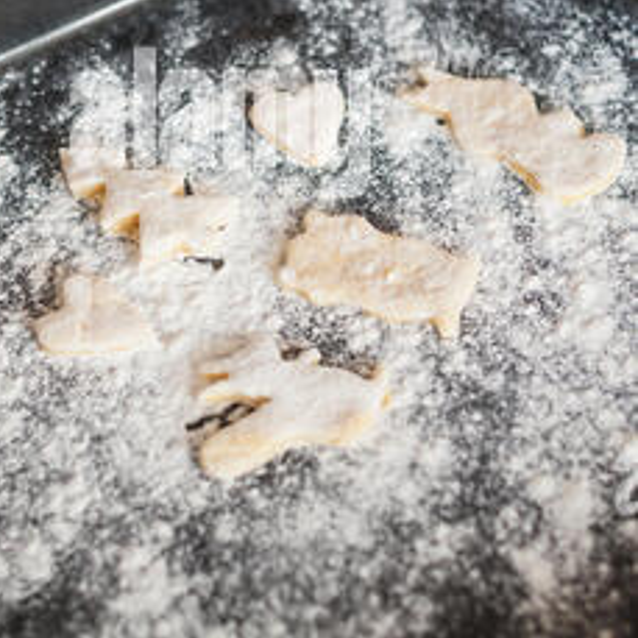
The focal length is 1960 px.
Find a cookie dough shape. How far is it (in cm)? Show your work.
Pixel: (522, 135)
Edge pixels: (410, 90), (614, 179)
Span in pixels = sqrt((614 - 410)^2 + (179 - 90)^2) = 223 px
Real span: about 6.2 cm
Distance from the camera = focal length * real span / span in pixels = 1960 * 6.2 / 223 = 54.5 cm
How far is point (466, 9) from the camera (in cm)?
58.9
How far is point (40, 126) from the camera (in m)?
0.565
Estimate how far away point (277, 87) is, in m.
0.572
